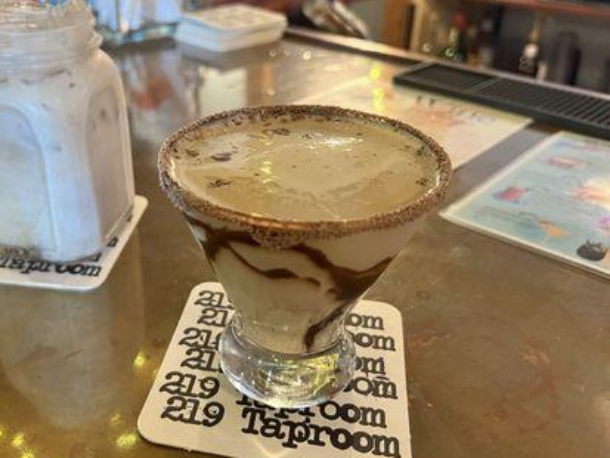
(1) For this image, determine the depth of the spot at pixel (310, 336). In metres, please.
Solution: From the look of it, the spot at pixel (310, 336) is 0.446 m from the camera.
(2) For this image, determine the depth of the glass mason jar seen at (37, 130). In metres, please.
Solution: From the look of it, the glass mason jar seen at (37, 130) is 0.510 m from the camera.
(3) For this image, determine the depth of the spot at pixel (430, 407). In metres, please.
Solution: From the look of it, the spot at pixel (430, 407) is 0.450 m from the camera.
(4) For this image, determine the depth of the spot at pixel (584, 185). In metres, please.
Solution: From the look of it, the spot at pixel (584, 185) is 0.630 m from the camera.
